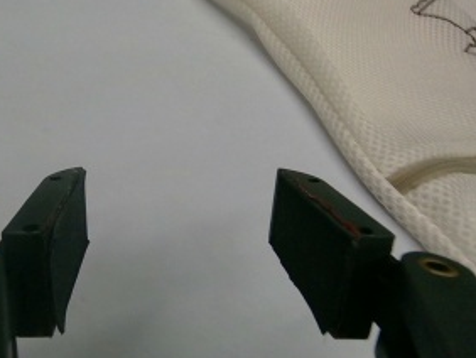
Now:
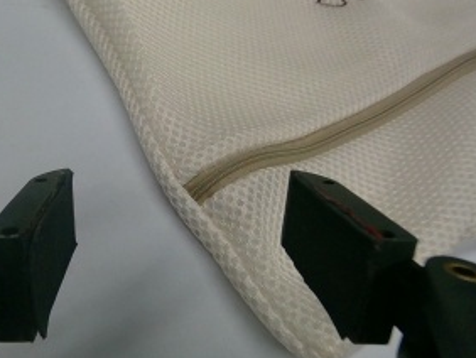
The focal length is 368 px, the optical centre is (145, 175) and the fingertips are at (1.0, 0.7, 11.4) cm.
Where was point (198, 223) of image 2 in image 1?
[404, 209]
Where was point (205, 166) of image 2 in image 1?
[405, 164]
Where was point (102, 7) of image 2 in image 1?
[294, 39]
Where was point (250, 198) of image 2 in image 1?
[454, 192]
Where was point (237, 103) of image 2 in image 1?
[418, 122]
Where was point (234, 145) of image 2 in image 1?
[427, 152]
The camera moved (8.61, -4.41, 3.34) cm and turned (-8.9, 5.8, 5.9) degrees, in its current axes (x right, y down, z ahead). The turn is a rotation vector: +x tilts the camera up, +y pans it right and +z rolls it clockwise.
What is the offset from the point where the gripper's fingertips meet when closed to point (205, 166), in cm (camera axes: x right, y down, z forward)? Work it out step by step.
Match in image 1: (405, 164)
Lens distortion: small
With the camera's turn undone = (405, 164) rotated by (8.9, -5.8, -5.9) degrees = (352, 85)
Shift in x = 352 − 205 = 147 px
Pixels from centre = 352 − 145 = 207 px
Depth = (focal length × move right − pixels from centre × move ahead) ÷ shift = (368 × 8.61 − 207 × 3.34) ÷ 147 = (3168.48 − 691.38) ÷ 147 = 2477.1 ÷ 147 = 16.9 cm
Right of the camera = (x − centre x) × depth ÷ focal length = (205 − 145) × 16.9 ÷ 368 = 2.8 cm
Down from the camera = (y − centre y) × depth ÷ focal length = (166 − 175) × 16.9 ÷ 368 = -0.4 cm
From the fingertips = (right, down, depth) − fingertips = (2.8, -0.4, 16.9) − (1.0, 0.7, 11.4) = (1.8, -1.1, 5.5) cm
If I closed now, would that point be between the fingertips? no
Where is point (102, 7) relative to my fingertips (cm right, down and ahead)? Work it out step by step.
Match in image 1: (294, 39)
Lens distortion: small
With the camera's turn undone = (294, 39) rotated by (8.9, -5.8, -5.9) degrees = (244, -38)
Shift in x = 244 − 102 = 142 px
Pixels from centre = 244 − 145 = 99 px
Depth = (focal length × move right − pixels from centre × move ahead) ÷ shift = (368 × 8.61 − 99 × 3.34) ÷ 142 = (3168.48 − 330.66) ÷ 142 = 2837.82 ÷ 142 = 20.0 cm
Right of the camera = (x − centre x) × depth ÷ focal length = (102 − 145) × 20.0 ÷ 368 = -2.3 cm
Down from the camera = (y − centre y) × depth ÷ focal length = (7 − 175) × 20.0 ÷ 368 = -9.1 cm
From the fingertips = (right, down, depth) − fingertips = (-2.3, -9.1, 20.0) − (1.0, 0.7, 11.4) = (-3.3, -9.8, 8.6) cm
If I closed now, would that point be between the fingertips? no
